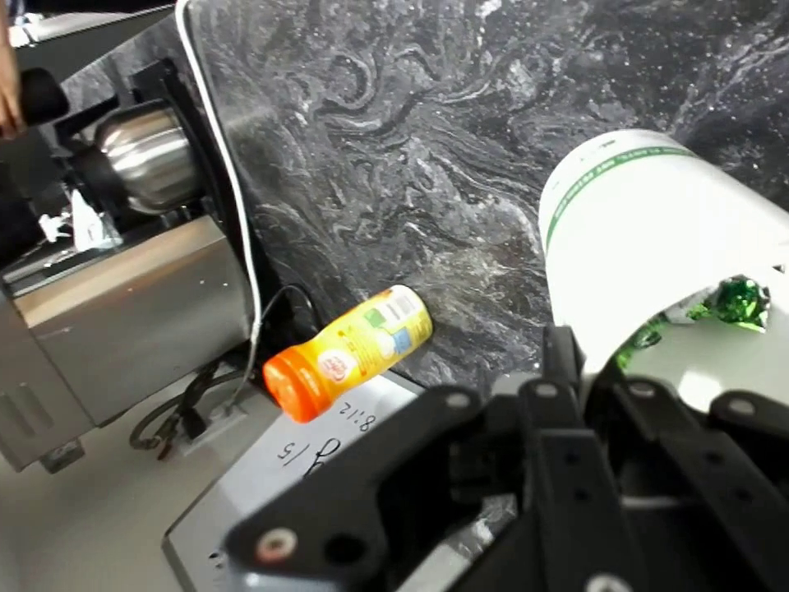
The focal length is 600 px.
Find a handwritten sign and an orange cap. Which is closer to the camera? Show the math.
Handwritten sign: pixel (293, 460), depth ≈ 71.7 cm
Orange cap: pixel (297, 385), depth ≈ 55.4 cm
Depths: 55.4 < 71.7
Closer: orange cap
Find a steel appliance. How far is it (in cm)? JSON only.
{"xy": [130, 320], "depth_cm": 81.6}
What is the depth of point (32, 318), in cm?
74.9
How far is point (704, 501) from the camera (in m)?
0.088
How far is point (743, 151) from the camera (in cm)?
30.7
